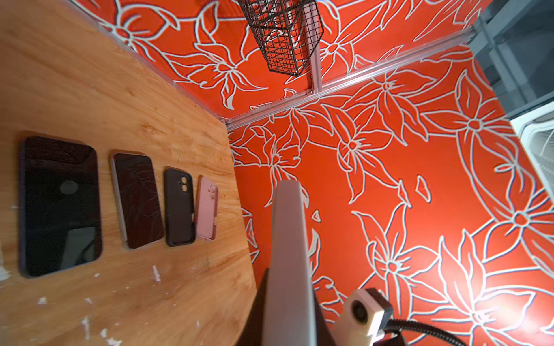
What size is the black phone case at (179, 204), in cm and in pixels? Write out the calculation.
Physical size ≈ 15.2 cm
Edges: (178, 169), (181, 244)
Size in the image = √((181 − 178)² + (244 − 169)²) = 75 px
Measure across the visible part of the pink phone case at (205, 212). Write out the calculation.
Physical size ≈ 15.1 cm
Edges: (204, 238), (208, 178)
Size in the image = √((208 − 204)² + (238 − 178)²) = 60 px
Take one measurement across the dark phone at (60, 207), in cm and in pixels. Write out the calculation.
Physical size ≈ 14.6 cm
Edges: (60, 140), (61, 270)
Size in the image = √((61 − 60)² + (270 − 140)²) = 130 px
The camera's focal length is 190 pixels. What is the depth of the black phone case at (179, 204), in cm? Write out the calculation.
Distance = focal length × physical size ÷ size in the image = 190 × 15.2 ÷ 75 = 38.5 cm
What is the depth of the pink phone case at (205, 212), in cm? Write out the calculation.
Distance = focal length × physical size ÷ size in the image = 190 × 15.1 ÷ 60 = 47.8 cm
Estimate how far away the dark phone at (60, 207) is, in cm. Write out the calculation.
Distance = focal length × physical size ÷ size in the image = 190 × 14.6 ÷ 130 = 21.3 cm
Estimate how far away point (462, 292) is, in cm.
58.9
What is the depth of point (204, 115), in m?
0.632
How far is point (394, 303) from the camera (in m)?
0.626
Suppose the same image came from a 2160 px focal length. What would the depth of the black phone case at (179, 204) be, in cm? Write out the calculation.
Distance = focal length × physical size ÷ size in the image = 2160 × 15.2 ÷ 75 = 437.8 cm
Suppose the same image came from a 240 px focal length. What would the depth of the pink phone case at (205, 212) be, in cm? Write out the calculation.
Distance = focal length × physical size ÷ size in the image = 240 × 15.1 ÷ 60 = 60.4 cm
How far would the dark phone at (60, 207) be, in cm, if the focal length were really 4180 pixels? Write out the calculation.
Distance = focal length × physical size ÷ size in the image = 4180 × 14.6 ÷ 130 = 469.4 cm
